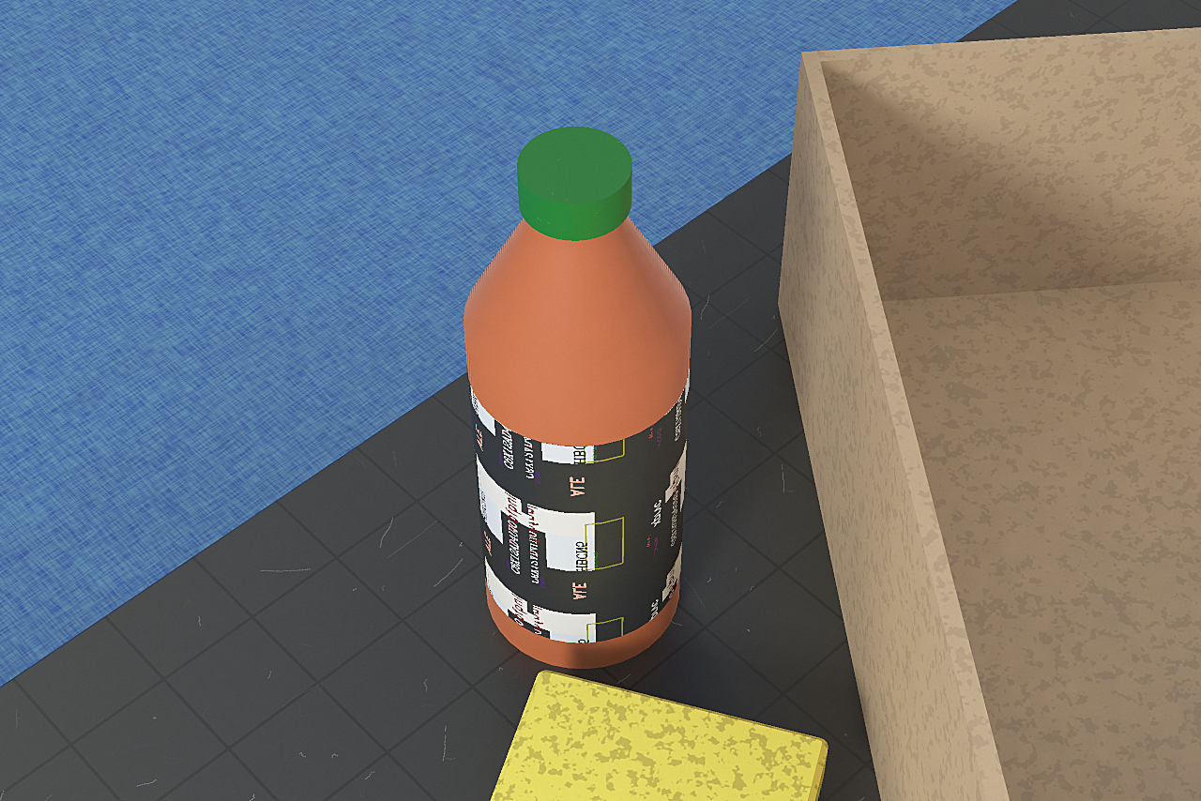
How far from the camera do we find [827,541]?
0.657m

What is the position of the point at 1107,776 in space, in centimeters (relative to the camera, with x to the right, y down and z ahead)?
(15.6, 11.5, 59.4)

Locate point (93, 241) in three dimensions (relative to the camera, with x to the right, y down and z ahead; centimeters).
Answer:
(-44.4, -13.9, 169.8)

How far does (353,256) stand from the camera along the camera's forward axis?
1.685m

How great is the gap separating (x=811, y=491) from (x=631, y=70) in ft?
4.024

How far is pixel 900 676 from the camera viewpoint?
55.0 cm

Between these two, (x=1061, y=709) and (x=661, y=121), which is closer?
(x=1061, y=709)

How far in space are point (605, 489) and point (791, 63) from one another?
53.39 inches

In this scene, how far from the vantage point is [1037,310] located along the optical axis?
72.3cm

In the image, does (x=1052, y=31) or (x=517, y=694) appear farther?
(x=1052, y=31)

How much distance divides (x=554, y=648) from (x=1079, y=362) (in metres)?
0.229

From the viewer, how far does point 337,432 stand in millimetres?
1554

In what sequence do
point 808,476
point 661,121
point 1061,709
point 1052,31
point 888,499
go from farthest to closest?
point 661,121 → point 1052,31 → point 808,476 → point 1061,709 → point 888,499

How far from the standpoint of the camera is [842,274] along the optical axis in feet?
1.953

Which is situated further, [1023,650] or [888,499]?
[1023,650]

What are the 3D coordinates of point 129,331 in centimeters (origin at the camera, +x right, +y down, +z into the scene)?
(-39.5, -5.8, 162.7)

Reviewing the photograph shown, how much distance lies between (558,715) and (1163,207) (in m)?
0.298

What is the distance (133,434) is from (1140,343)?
1.019 meters

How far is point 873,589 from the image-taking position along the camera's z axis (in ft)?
1.908

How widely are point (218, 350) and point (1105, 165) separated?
3.458 ft

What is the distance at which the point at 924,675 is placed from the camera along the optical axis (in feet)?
1.697

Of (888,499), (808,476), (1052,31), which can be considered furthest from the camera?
(1052,31)

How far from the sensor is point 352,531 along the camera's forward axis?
661 mm
